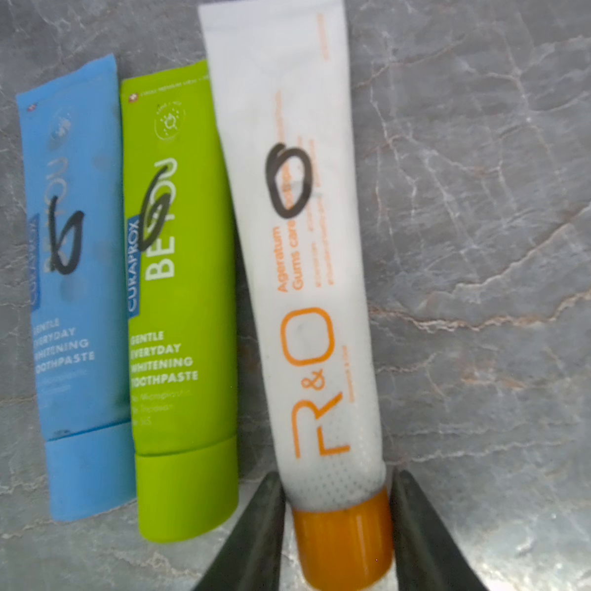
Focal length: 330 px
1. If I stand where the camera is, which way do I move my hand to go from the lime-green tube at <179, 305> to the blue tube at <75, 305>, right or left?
left
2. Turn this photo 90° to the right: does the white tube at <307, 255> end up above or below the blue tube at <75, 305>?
below
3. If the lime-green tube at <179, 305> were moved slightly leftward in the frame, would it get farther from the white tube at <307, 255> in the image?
yes
